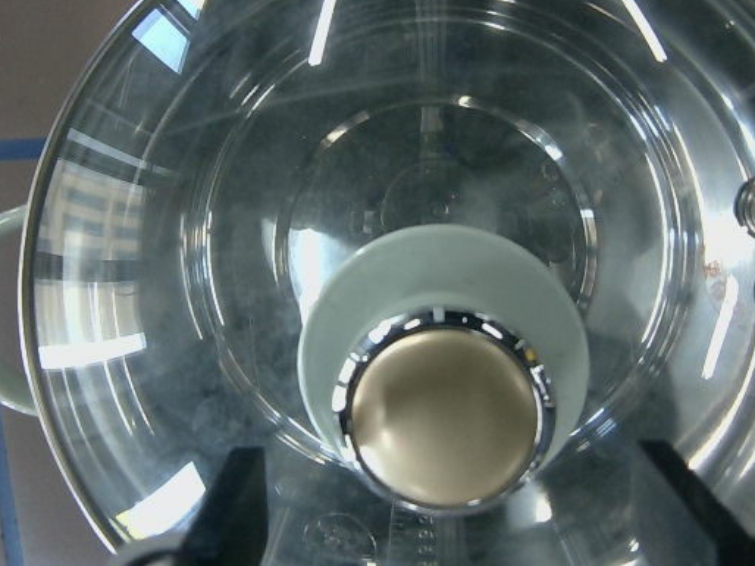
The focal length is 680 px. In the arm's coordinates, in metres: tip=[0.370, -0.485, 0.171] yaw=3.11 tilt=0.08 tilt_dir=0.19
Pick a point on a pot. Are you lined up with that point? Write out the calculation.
Pot: at (431, 121)
Where the gripper would land: (445, 464)
Offset right in the image: about -0.006 m
Offset up in the image: about 0.083 m
Image right, in the arm's axes = (cos(yaw), sin(yaw)) = (cos(3.11), sin(3.11)) = (-1.000, 0.032)
Image up, in the arm's axes = (-sin(yaw), cos(yaw)) = (-0.032, -1.000)
Move = offset right * image right + offset up * image up = -0.006 * (-1.000, 0.032) + 0.083 * (-0.032, -1.000) = (0.003, -0.083) m
New position = tip + move = (0.370, -0.485) + (0.003, -0.083) = (0.373, -0.568) m
Length of the move = sqrt(0.003^2 + (-0.083)^2) = 0.083 m
Lined up (within 0.02 m)? 0.083 >= 0.02, so no
